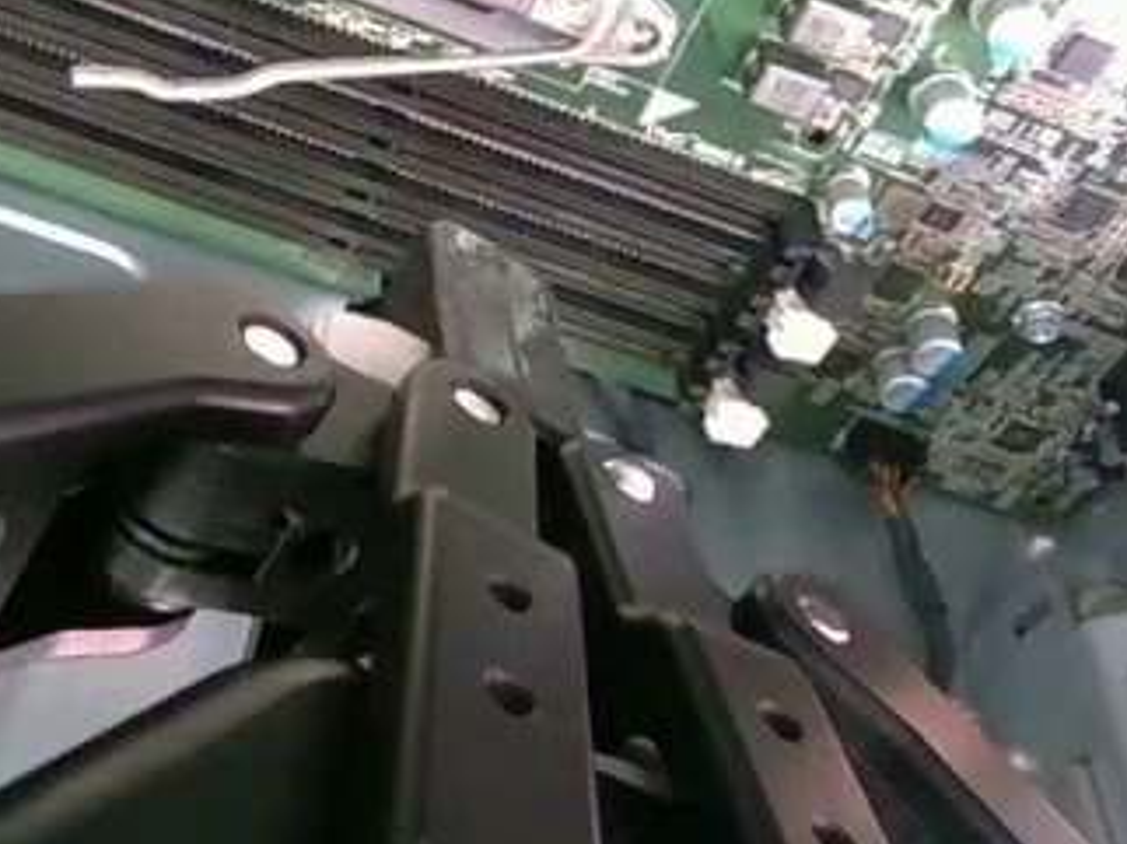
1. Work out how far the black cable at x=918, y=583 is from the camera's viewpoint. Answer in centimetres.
23.0 centimetres.
